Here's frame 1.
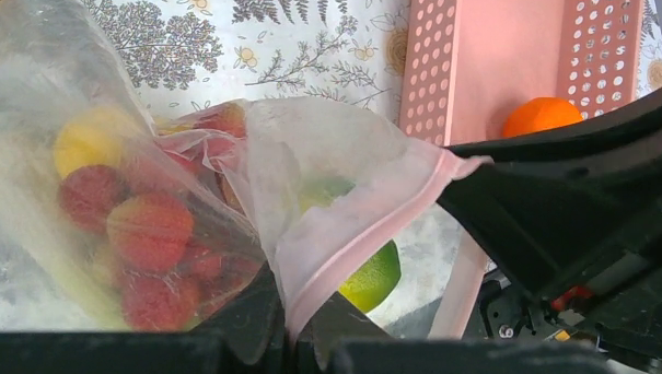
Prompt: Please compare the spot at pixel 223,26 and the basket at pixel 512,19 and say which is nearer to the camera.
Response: the spot at pixel 223,26

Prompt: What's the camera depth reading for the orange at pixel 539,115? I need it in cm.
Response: approx. 45.1 centimetres

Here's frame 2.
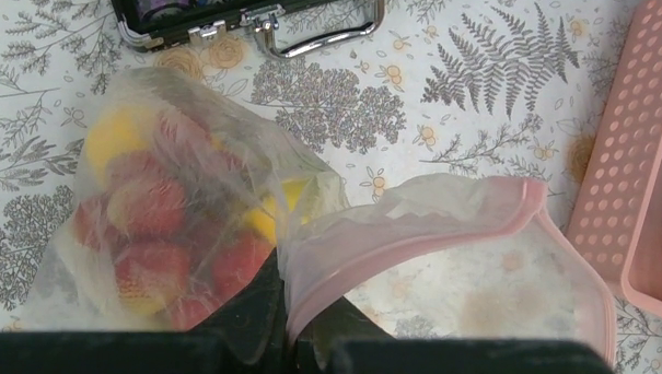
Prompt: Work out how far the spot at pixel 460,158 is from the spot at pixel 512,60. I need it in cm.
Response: approx. 10.3 centimetres

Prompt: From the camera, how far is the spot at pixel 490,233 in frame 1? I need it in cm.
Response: approx. 21.8 centimetres

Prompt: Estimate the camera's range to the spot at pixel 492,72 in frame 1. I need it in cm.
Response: approx. 49.0 centimetres

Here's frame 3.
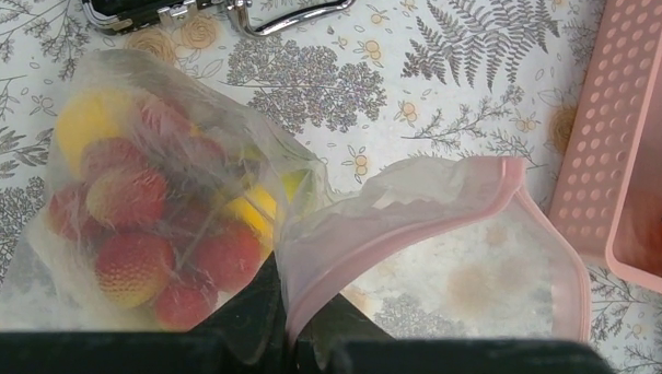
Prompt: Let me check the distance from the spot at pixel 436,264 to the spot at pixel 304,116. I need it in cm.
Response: approx. 16.6 centimetres

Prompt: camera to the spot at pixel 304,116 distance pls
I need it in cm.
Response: approx. 38.1 centimetres

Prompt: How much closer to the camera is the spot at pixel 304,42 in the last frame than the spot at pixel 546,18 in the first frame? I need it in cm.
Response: 13.7 centimetres

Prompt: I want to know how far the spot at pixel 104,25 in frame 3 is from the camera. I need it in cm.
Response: approx. 32.2 centimetres

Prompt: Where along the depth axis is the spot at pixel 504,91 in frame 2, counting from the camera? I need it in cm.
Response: approx. 42.7 centimetres

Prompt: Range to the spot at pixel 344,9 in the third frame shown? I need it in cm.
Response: approx. 38.4 centimetres

